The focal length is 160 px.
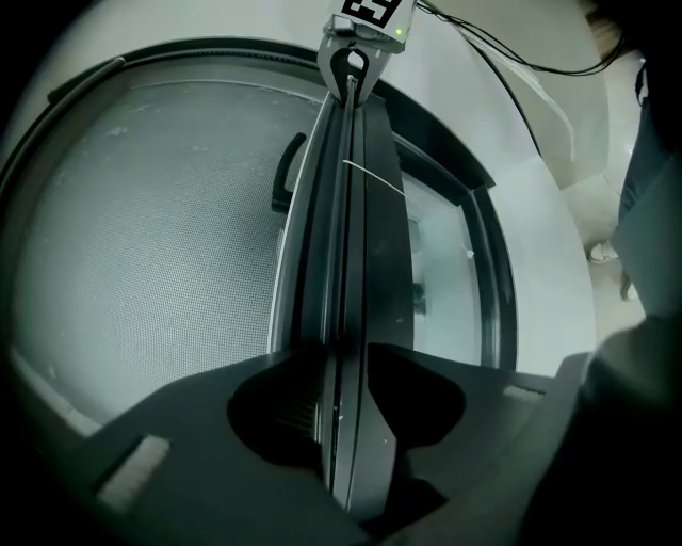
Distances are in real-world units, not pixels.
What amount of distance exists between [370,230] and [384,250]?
0.020 meters

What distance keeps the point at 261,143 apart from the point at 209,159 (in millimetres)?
90

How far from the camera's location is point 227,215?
0.177 meters

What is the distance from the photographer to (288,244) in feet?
0.354

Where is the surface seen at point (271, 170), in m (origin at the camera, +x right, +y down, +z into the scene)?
(-0.107, -0.150, 0.209)

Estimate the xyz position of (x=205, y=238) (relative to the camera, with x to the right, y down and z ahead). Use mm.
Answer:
(-169, -38, 162)

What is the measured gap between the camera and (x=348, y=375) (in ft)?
0.324

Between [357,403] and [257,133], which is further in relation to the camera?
[257,133]

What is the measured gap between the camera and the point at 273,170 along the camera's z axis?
0.689ft

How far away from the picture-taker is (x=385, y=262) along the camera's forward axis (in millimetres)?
129

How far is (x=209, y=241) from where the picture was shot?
0.163 meters

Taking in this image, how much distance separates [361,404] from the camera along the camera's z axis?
9.8 cm

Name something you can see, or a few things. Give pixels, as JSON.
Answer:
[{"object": "curved black handle", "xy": [279, 180]}, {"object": "bottom bar", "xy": [346, 244]}, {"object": "mesh", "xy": [149, 244]}]

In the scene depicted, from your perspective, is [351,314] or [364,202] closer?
[351,314]

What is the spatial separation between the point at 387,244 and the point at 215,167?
0.880 ft

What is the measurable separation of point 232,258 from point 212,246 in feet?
0.102

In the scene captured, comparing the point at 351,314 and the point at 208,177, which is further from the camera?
the point at 208,177

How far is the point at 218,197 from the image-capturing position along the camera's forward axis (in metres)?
0.176
